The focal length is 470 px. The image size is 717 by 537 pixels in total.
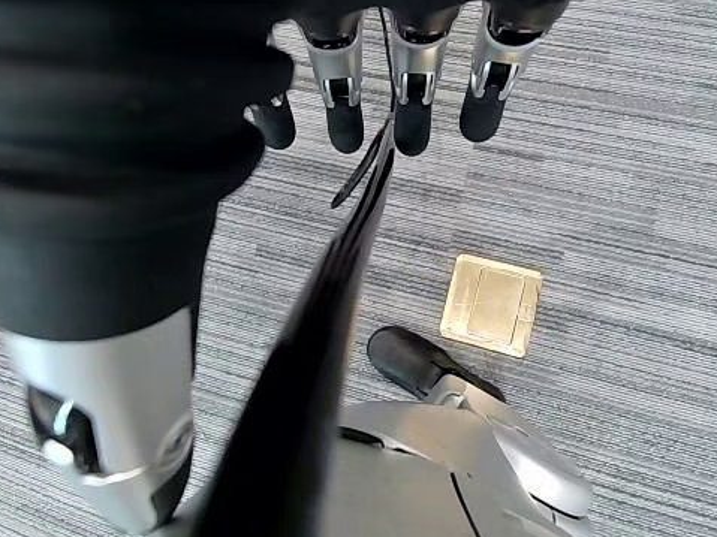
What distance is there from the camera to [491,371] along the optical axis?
0.584 metres

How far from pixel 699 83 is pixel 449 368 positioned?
467 millimetres

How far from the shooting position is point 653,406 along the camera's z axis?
0.552m

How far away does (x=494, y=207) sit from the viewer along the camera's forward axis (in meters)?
0.594

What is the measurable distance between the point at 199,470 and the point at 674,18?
0.824m

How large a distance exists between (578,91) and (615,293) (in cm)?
25.6

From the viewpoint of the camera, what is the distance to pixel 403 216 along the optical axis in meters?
0.612

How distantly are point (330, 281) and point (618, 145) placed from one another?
57.7cm

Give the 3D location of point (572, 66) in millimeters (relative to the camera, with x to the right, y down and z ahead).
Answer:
(272, -257, 592)

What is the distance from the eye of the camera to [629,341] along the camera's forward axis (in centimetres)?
56.0

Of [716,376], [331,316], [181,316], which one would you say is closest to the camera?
[181,316]

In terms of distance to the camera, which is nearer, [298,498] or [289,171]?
[298,498]

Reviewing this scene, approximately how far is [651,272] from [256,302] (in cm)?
48.7

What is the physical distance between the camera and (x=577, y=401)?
0.565 metres

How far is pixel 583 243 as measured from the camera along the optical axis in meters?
0.575

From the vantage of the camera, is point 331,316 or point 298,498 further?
point 331,316

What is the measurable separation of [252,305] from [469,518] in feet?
1.669

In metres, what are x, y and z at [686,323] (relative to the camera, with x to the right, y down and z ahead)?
(0.385, 0.065, 0.551)

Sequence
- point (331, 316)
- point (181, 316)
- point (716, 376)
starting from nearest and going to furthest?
point (181, 316) < point (331, 316) < point (716, 376)

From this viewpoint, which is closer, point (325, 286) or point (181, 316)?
point (181, 316)

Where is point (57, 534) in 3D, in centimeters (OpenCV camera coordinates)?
(-39.4, 34.9, 64.7)

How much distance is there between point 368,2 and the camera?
0.240 feet

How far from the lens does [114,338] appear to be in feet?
0.205
